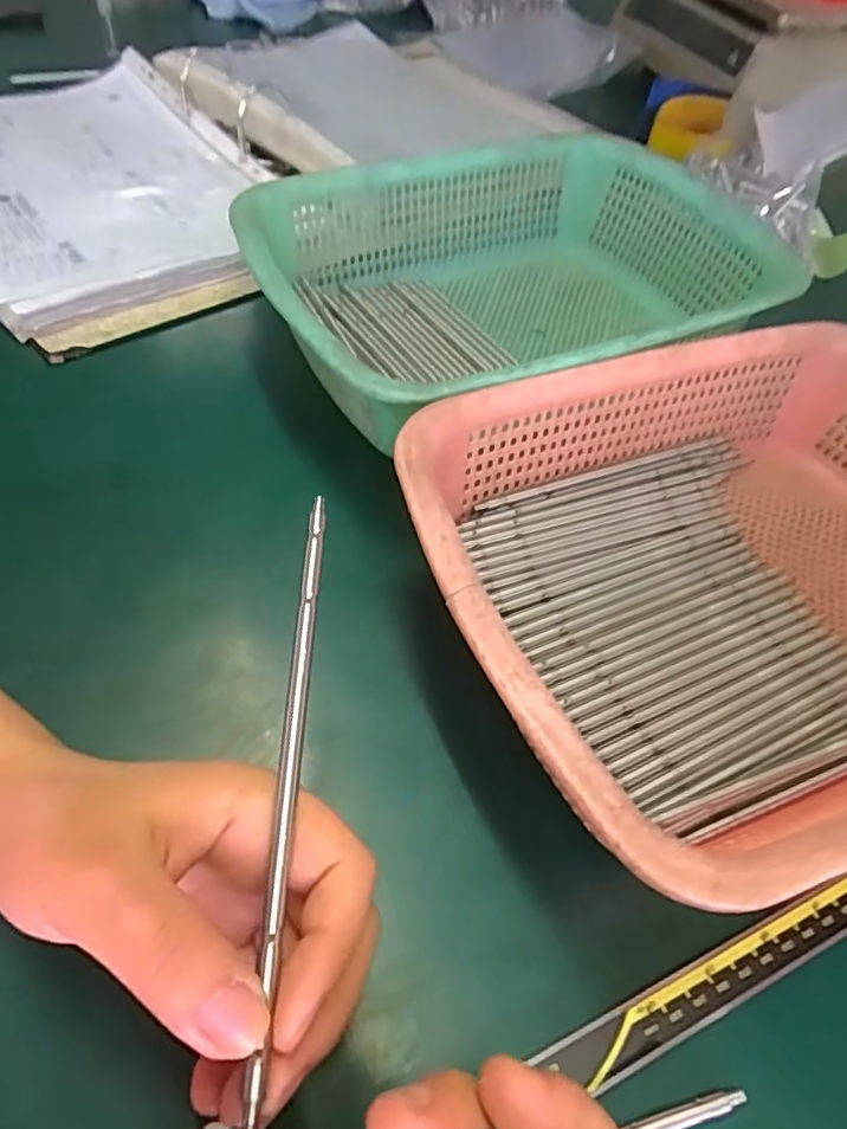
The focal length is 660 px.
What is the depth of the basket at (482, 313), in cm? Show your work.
Edge pixels: (319, 383), (767, 224)
Real span ≈ 29.0 cm
Apparent span = √((767 - 319)² + (383 - 224)²) = 475 px
Depth = focal length × real span / apparent span = 660 × 29.0 / 475 = 40.3 cm
